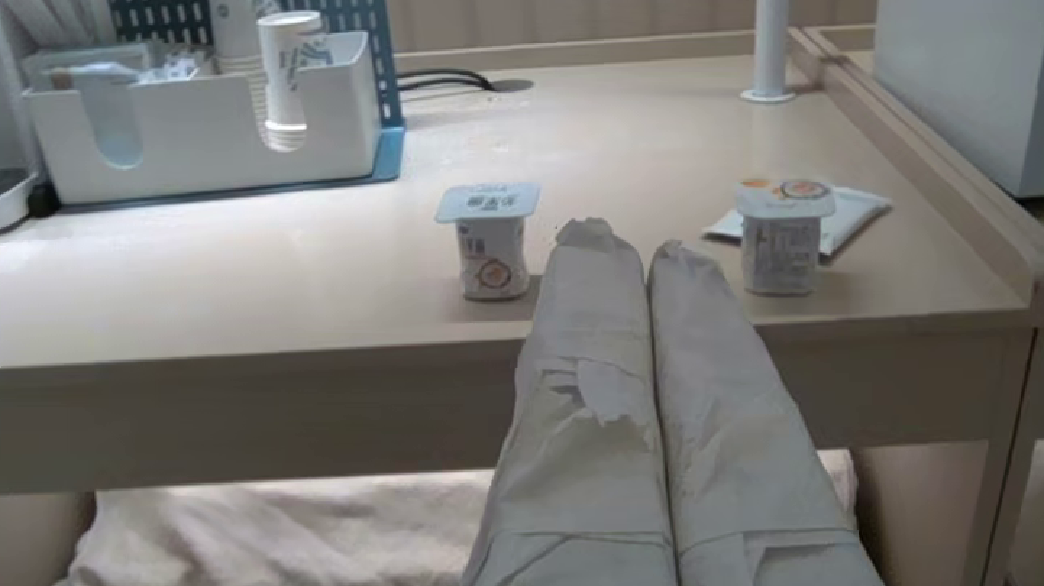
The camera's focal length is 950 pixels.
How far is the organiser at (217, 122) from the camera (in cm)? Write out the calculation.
Actual size ≈ 28.3 cm
Endpoints: (43, 144), (377, 102)
Apparent size = √((377 - 43)² + (144 - 102)²) = 337 px
Depth = focal length × actual size / apparent size = 950 × 28.3 / 337 = 79.8 cm
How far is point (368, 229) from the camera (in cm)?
74.6
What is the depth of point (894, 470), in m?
0.808
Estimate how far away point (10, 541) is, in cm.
84.7
